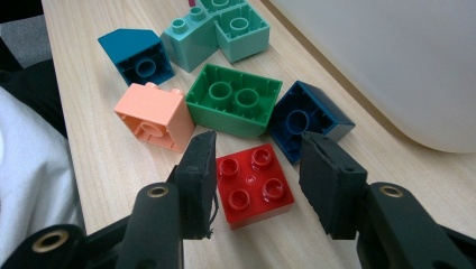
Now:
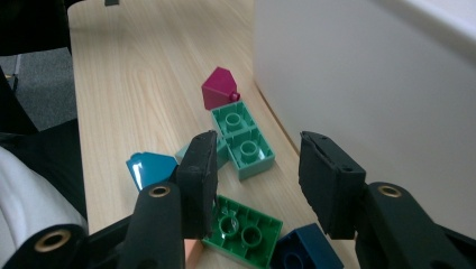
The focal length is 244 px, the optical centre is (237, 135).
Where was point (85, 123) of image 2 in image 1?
[61, 32]
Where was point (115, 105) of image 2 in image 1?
[92, 13]
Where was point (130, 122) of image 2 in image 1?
[110, 26]
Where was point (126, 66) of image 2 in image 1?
out of view
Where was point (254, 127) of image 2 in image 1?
[244, 4]
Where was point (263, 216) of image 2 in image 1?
[258, 79]
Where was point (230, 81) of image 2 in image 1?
out of view
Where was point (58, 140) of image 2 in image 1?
[41, 73]
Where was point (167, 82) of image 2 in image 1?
out of view
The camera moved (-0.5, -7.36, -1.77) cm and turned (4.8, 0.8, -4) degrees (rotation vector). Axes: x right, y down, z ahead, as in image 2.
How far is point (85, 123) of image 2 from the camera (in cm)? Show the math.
Same point in image 1: (61, 32)
Lens distortion: small
Without the rotation = (61, 32) rotated by (-4.8, -0.8, 4) degrees = (68, 43)
Parallax in y = 43 - 123 = -80 px
Pixels from centre = 43 - 135 = -92 px
Depth = (focal length * move down - pixels from centre * move ahead) / parallax = (244 * (-7.36) - (-92) * (-1.77)) / (-80) = (-1795.84 - 162.84) / (-80) = -1958.68 / (-80) = 24.5 cm
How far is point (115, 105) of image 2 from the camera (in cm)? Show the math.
Same point in image 1: (92, 13)
Lens distortion: small
Without the rotation = (92, 13) rotated by (-4.8, -0.8, 4) degrees = (101, 27)
Parallax in y = 27 - 105 = -78 px
Pixels from centre = 27 - 135 = -108 px
Depth = (focal length * move down - pixels from centre * move ahead) / parallax = (244 * (-7.36) - (-108) * (-1.77)) / (-78) = (-1795.84 - 191.16) / (-78) = -1987 / (-78) = 25.5 cm
